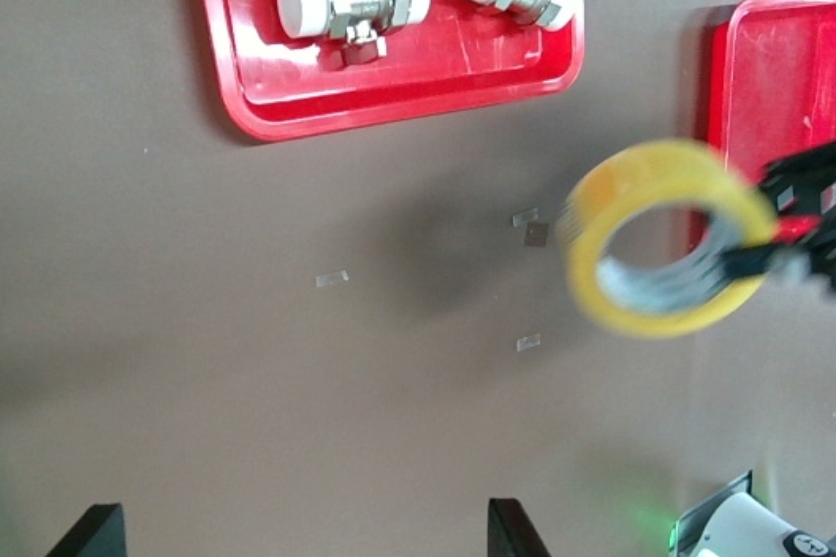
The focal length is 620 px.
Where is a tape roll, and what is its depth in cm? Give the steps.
Location: (676, 298)
Edges: (598, 166), (726, 315)
Apparent size = sqrt((726 - 598)^2 + (315 - 166)^2) = 196 px
Physical size: about 13.4 cm
Depth = focal length * physical size / apparent size = 620 * 13.4 / 196 = 42.4 cm
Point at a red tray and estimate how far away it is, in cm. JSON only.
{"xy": [467, 59], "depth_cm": 51.0}
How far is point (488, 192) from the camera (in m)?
0.556
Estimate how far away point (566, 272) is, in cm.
63.3
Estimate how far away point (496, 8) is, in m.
0.475
